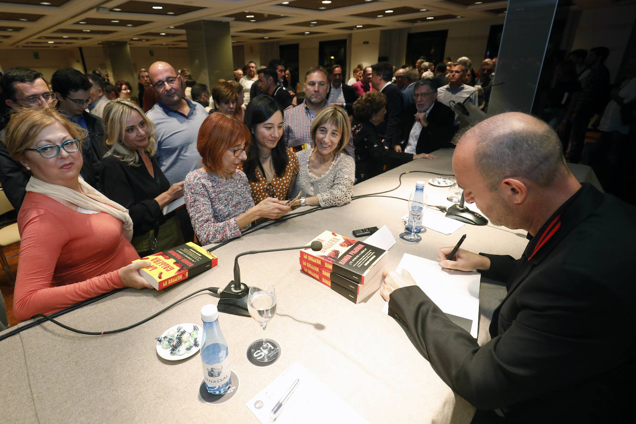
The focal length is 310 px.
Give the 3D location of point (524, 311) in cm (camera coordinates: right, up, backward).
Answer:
(53, -25, -79)

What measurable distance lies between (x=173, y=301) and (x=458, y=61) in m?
5.21

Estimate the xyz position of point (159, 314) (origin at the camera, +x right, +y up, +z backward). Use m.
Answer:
(-0.57, -0.37, -1.12)

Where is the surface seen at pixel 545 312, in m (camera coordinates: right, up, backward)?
(0.54, -0.24, -0.74)

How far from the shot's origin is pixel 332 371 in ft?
2.98

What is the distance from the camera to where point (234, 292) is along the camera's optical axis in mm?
1168

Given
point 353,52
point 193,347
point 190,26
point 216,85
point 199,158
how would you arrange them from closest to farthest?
point 193,347 → point 199,158 → point 216,85 → point 190,26 → point 353,52

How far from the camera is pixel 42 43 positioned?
12.6 m

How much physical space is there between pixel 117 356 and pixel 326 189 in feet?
5.36

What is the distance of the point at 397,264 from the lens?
1410 millimetres

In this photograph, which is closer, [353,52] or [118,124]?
[118,124]

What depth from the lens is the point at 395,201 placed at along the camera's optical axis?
7.09 ft

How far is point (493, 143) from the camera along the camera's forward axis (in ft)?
3.04

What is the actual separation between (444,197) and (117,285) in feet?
6.61

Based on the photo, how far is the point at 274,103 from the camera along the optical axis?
2.12 meters

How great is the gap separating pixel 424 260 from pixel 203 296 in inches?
38.3

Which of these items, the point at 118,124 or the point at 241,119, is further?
the point at 241,119

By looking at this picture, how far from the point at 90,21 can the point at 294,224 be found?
9.13 metres

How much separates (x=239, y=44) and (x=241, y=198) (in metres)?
17.4

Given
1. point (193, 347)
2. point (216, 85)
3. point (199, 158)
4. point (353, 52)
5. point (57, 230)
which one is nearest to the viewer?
point (193, 347)

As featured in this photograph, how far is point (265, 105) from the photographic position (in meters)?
2.09

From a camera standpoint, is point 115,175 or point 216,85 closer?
point 115,175

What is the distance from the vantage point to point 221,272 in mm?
1364
